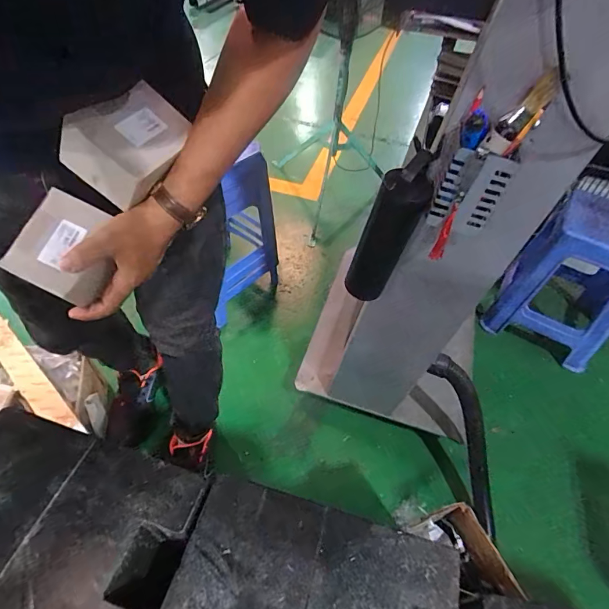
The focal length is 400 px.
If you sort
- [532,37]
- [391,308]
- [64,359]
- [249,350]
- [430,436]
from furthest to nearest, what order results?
1. [249,350]
2. [430,436]
3. [64,359]
4. [391,308]
5. [532,37]

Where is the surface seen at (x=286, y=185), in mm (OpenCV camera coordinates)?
(-103, -667, 2245)

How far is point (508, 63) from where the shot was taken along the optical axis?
460 mm

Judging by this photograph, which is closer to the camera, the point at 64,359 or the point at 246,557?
the point at 246,557

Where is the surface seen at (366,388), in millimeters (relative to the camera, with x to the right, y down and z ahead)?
(149, 203, 966)

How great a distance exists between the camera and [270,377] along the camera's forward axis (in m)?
1.30

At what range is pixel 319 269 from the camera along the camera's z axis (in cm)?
170.7

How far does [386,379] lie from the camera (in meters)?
0.93

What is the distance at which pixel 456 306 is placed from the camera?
68.6cm

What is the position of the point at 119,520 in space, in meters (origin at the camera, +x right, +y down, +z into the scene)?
(-0.097, 0.113, 0.210)

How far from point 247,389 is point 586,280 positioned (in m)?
1.42

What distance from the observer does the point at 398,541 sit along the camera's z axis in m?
0.21

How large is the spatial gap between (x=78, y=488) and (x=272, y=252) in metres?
1.29

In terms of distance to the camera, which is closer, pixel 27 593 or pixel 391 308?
pixel 27 593

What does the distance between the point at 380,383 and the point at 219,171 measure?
0.66 meters

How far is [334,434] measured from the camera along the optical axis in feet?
3.91

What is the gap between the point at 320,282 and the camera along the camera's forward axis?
166.6 centimetres

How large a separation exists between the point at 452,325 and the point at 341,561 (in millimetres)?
585

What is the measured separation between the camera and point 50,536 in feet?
0.67

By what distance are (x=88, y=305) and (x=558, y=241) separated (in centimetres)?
144.4

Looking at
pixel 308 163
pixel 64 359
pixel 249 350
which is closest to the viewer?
pixel 64 359

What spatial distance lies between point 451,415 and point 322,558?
0.94 meters

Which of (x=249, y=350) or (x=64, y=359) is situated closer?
(x=64, y=359)
